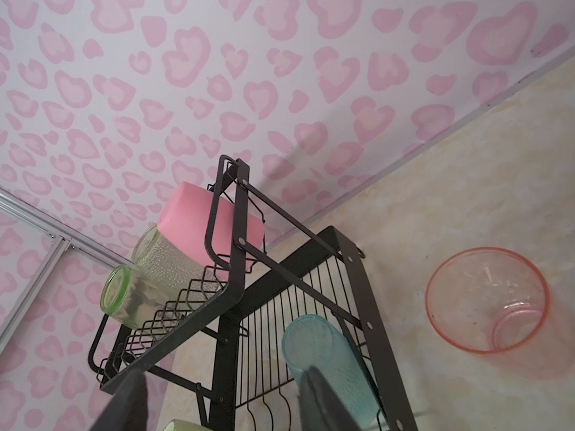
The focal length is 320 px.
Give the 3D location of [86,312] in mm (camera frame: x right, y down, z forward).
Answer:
(-528, 242, 761)

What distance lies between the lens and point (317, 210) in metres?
0.699

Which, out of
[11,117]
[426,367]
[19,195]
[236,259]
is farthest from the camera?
[19,195]

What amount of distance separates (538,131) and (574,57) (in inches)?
3.90

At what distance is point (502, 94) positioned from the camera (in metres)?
0.521

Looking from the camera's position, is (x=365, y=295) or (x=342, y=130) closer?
(x=365, y=295)

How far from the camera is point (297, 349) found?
33.6 cm

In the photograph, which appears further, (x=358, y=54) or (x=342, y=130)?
(x=342, y=130)

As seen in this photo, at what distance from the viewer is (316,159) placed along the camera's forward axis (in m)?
0.614

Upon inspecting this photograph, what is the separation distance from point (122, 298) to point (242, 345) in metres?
0.311

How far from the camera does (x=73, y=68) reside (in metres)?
0.501

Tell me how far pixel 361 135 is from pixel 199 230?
0.361 m

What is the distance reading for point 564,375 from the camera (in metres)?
0.315

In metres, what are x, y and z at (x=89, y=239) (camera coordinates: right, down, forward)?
(-0.555, 0.066, 0.809)

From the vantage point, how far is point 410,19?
18.09 inches

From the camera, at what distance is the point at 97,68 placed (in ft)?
1.646

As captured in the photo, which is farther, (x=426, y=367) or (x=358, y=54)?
(x=358, y=54)

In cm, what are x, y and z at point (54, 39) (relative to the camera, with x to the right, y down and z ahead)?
(-39.4, -28.2, 46.8)

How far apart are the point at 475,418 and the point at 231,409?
329mm

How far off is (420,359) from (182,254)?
0.286 meters

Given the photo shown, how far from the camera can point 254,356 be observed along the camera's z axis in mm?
590

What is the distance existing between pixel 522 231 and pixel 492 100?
220 mm

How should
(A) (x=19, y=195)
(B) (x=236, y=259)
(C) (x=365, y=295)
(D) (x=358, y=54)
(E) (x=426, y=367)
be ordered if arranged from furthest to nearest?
(A) (x=19, y=195)
(D) (x=358, y=54)
(C) (x=365, y=295)
(E) (x=426, y=367)
(B) (x=236, y=259)
